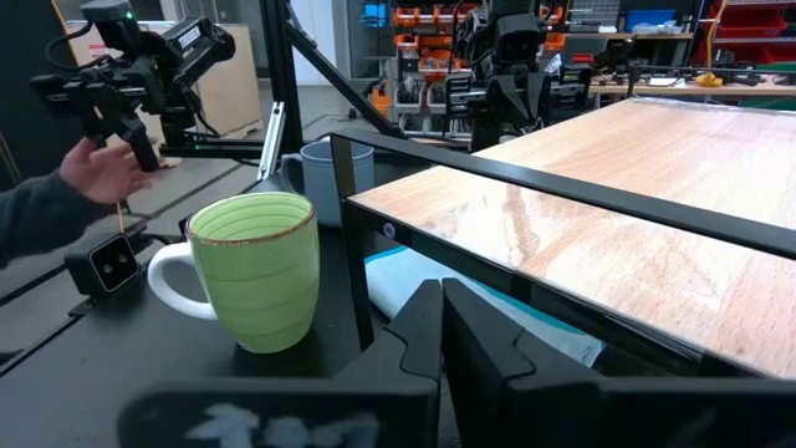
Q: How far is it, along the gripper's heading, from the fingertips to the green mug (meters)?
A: Estimated 0.14 metres.
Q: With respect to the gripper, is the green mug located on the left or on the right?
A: Left for the green mug.
